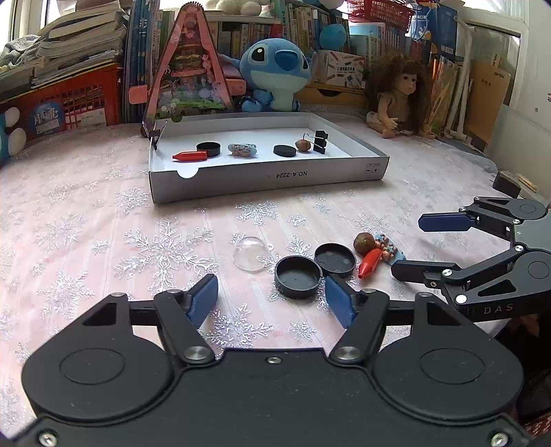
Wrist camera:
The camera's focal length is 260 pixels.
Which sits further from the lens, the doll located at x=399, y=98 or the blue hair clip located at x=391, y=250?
The doll is the farther one.
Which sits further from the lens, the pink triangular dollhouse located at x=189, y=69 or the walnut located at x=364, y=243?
The pink triangular dollhouse is the farther one.
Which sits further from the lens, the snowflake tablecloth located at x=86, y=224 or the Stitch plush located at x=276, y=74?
The Stitch plush is the farther one.
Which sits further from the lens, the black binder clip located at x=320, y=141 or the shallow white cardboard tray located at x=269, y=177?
The black binder clip is the farther one.
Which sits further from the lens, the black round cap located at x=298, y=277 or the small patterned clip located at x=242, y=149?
The small patterned clip is the farther one.
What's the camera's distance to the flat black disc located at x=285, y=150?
36.0 centimetres or so.
